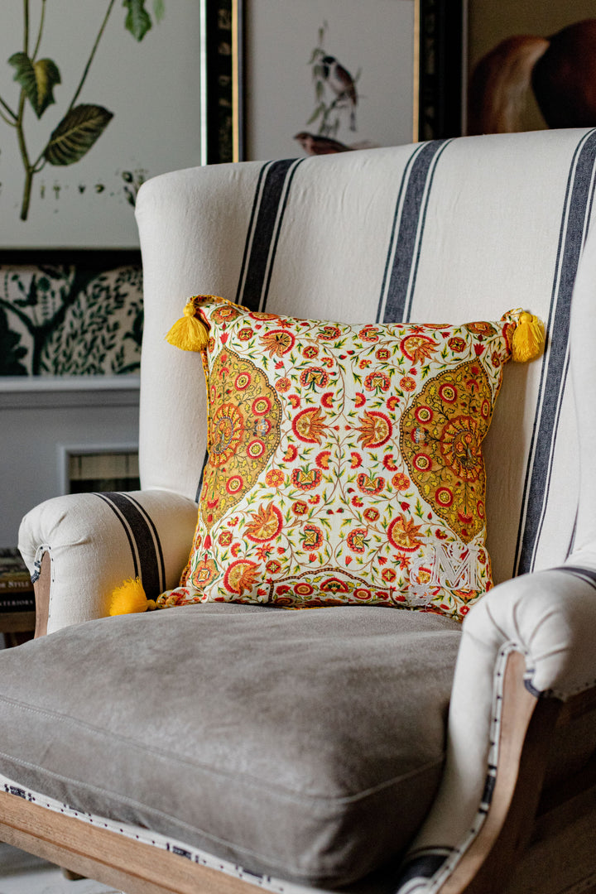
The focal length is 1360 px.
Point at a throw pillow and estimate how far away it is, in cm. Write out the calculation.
Pixel: (342, 459)
Opposite edges: (157, 602), (538, 328)
Span in the image = √((538 - 157)² + (602 - 328)²) = 469 px
Real span ≈ 60.0 cm
Depth = focal length × real span / span in the image = 1360 × 60.0 / 469 = 174.0 cm
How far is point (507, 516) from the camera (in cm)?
181.8
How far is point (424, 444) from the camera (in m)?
1.74
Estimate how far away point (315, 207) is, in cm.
202.0
